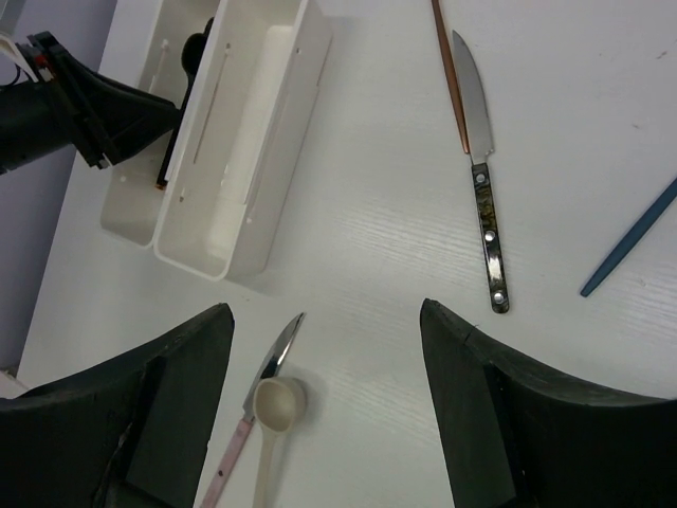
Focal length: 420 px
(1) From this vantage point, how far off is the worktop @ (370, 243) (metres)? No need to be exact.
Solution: 0.36 metres.
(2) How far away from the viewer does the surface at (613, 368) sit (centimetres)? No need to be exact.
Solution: 27 centimetres.
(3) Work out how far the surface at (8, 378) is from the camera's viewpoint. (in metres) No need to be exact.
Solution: 0.59 metres.
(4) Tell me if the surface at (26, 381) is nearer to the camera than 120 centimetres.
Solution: Yes.
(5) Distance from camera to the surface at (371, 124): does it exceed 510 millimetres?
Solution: No.
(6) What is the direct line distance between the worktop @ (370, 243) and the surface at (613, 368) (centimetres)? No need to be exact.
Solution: 20 centimetres.
